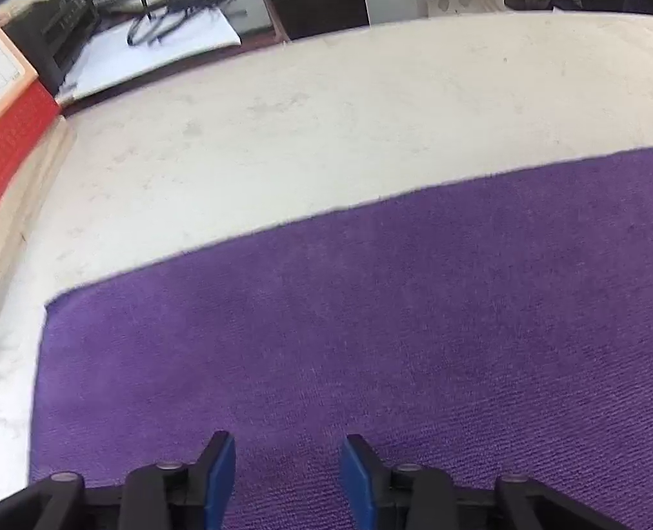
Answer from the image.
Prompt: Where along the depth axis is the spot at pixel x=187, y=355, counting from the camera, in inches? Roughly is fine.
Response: 8 inches

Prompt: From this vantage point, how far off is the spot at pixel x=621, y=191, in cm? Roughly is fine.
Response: 23 centimetres

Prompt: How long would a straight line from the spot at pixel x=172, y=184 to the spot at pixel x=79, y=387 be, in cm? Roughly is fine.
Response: 15 centimetres

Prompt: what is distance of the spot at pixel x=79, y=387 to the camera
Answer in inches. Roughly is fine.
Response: 8 inches

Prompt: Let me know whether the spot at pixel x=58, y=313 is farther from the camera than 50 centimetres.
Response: No

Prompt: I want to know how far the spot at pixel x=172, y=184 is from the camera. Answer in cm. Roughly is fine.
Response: 31 centimetres

